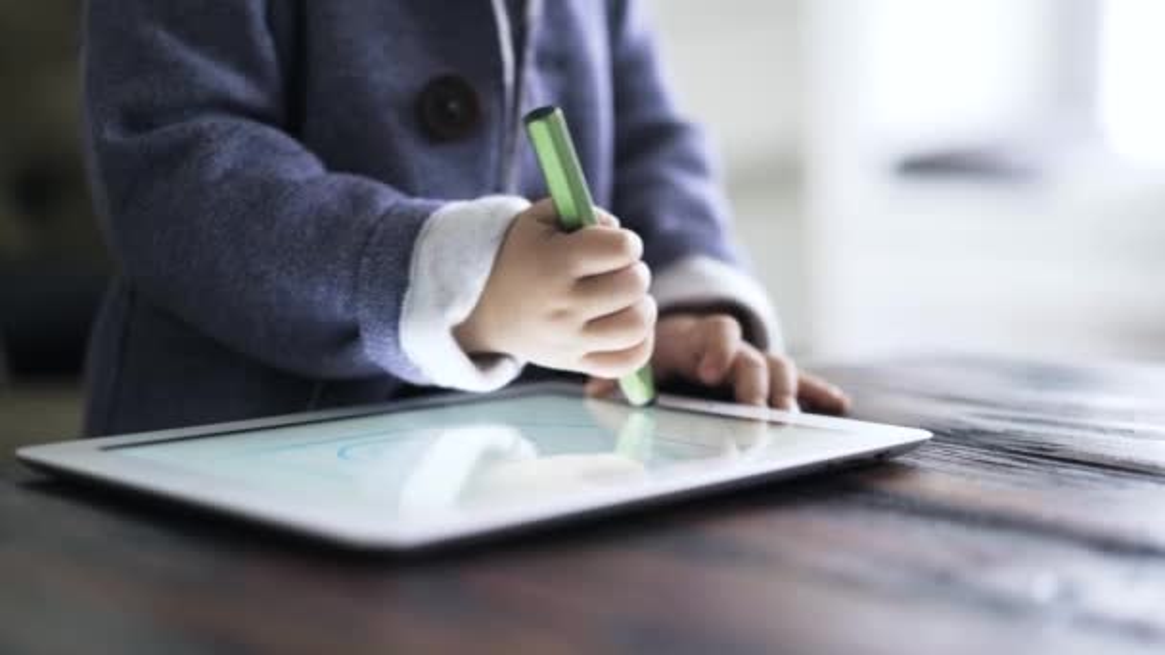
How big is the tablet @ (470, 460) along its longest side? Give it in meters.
Roughly 0.269 meters.
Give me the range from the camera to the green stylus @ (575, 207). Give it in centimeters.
Somewhere near 61.2 centimeters.
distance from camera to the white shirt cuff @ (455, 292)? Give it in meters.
About 0.632 meters.
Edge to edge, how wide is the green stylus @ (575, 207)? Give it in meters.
Roughly 0.010 meters.
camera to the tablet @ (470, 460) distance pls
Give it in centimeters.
Estimated at 57.5 centimeters.
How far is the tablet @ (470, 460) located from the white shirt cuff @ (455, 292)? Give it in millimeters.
approx 78 millimeters
